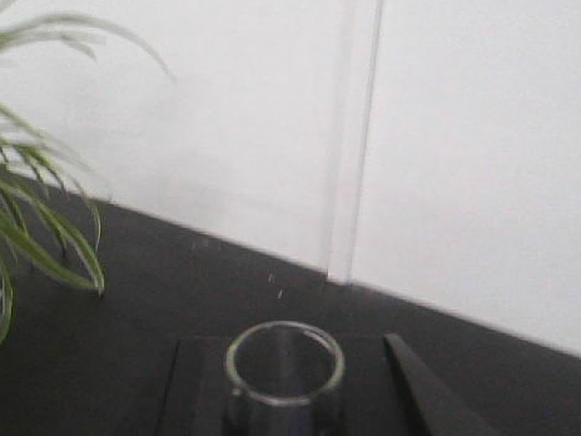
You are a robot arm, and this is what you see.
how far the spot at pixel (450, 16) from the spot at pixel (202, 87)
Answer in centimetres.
about 33.0 cm
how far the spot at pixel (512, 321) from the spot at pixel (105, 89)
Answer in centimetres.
about 62.8 cm
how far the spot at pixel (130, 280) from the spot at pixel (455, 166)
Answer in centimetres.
about 39.7 cm
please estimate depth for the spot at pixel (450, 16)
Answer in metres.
about 0.629 m
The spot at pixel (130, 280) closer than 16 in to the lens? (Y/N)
N
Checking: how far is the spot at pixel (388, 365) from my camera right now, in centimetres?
about 11.1 cm
